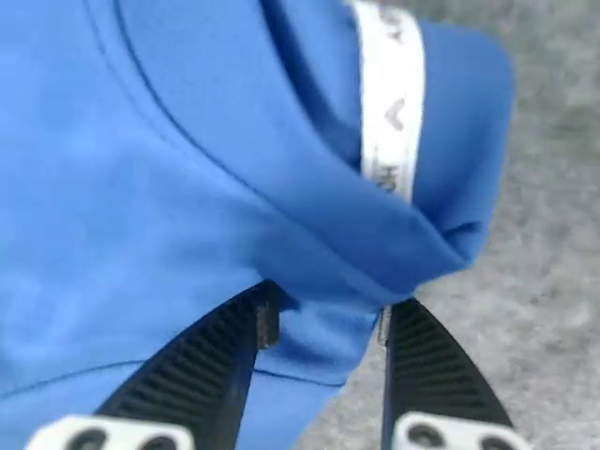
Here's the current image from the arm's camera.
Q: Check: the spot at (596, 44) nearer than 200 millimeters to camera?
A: yes
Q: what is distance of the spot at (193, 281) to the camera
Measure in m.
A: 0.130 meters
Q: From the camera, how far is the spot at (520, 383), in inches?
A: 5.7 inches
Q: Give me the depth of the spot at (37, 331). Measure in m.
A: 0.144 meters
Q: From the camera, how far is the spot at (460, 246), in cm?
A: 10.8 centimeters
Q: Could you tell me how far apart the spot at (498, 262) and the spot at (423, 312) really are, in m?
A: 0.027 meters
